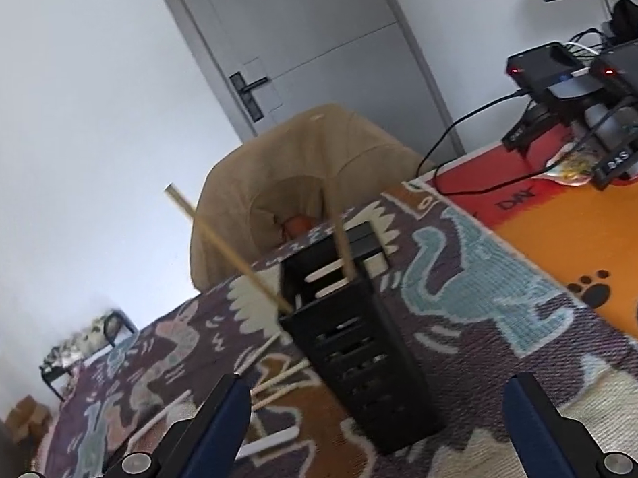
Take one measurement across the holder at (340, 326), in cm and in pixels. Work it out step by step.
Physical size ≈ 14.0 cm
Edge pixels: (317, 243), (389, 453)
Size in pixels = sqrt((389 - 317)^2 + (453 - 243)^2) = 222 px
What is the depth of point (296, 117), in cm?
80.4
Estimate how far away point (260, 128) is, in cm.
167.4
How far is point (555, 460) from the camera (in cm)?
7.6
